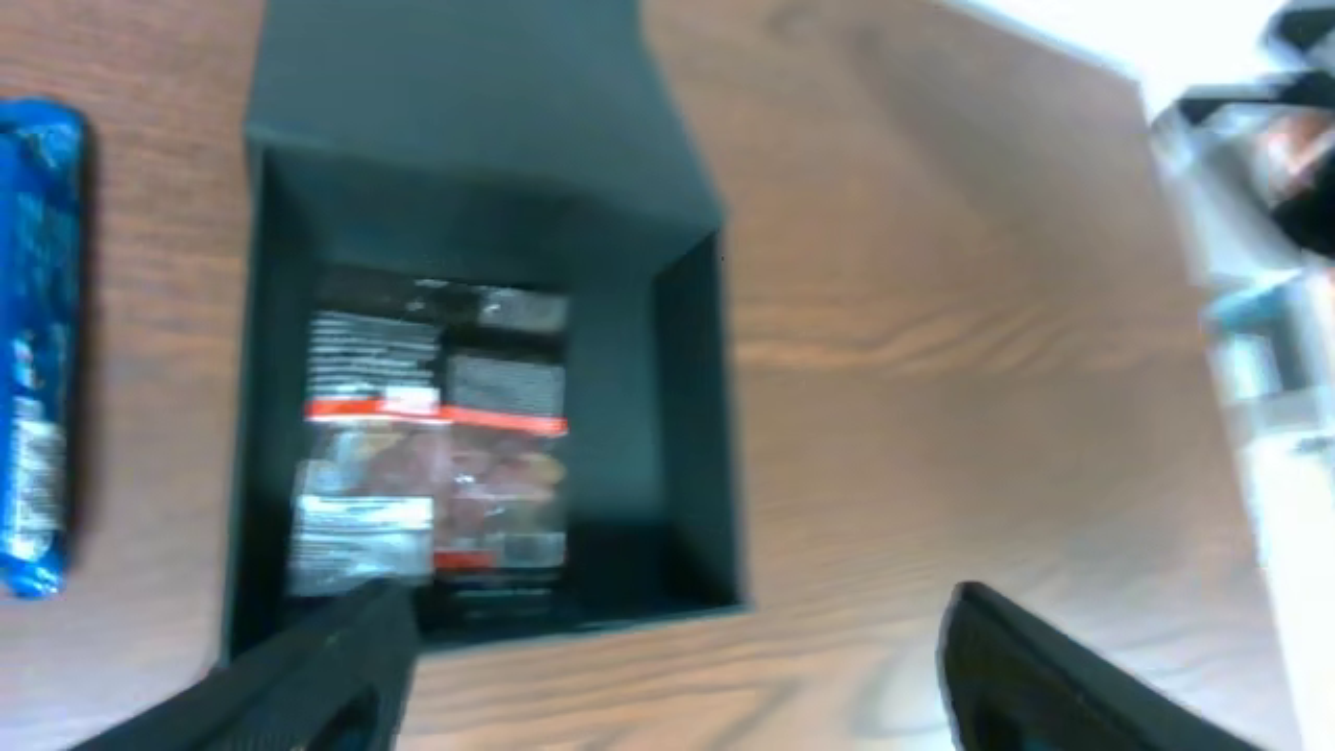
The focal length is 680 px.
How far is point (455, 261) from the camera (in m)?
0.333
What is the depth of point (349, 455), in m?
0.286
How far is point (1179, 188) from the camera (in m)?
0.763
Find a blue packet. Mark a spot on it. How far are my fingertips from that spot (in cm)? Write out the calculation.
Where the fingertips would meet: pixel (666, 616), depth ≈ 9.5 cm
Blue packet: pixel (44, 134), depth ≈ 25.8 cm
Ahead = object depth − fingertip depth = 25.8 − 9.5 = 16.3 cm
Right of the fingertips ≈ -24.1 cm
Down from the fingertips ≈ -12.7 cm
Straight-line distance = √(ahead² + right² + down²) = √(16.3² + (-24.1)² + (-12.7)²) = 31.7 cm
